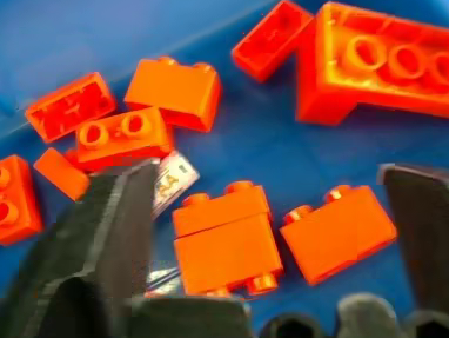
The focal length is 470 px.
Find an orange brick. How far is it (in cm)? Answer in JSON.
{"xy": [13, 213], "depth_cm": 16.8}
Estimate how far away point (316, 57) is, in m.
0.16
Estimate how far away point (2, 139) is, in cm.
19.1
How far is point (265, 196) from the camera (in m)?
0.17
